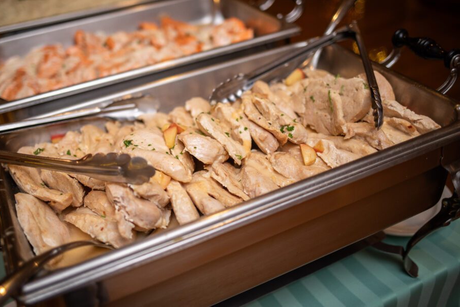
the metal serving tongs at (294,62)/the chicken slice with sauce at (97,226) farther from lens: The metal serving tongs.
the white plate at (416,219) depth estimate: 72.3 centimetres.
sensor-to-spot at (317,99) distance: 74.1 centimetres.
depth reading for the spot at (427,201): 66.7 centimetres.
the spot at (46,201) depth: 64.8 centimetres.
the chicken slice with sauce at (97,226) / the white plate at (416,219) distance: 38.3 centimetres.
